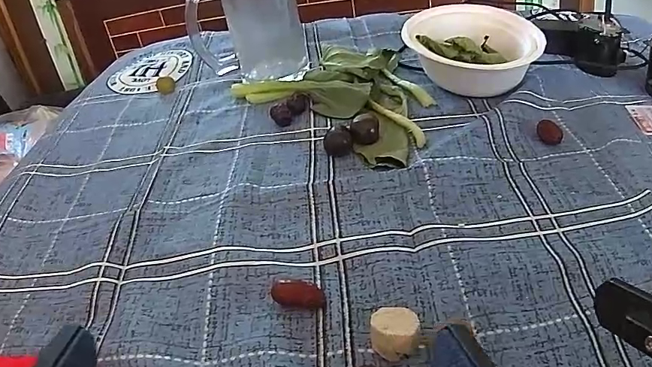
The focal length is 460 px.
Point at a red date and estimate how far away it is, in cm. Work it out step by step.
Location: (289, 292)
Edge pixels: (270, 290), (325, 297)
Size in the image = √((325 − 270)² + (297 − 290)²) = 55 px
Physical size ≈ 3.2 cm
Distance from the camera = focal length × physical size ÷ size in the image = 460 × 3.2 ÷ 55 = 26.8 cm
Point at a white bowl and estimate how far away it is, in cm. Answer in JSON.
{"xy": [511, 34], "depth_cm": 41.4}
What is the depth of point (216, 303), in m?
0.281
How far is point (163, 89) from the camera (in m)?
0.551
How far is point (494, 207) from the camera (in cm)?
29.3
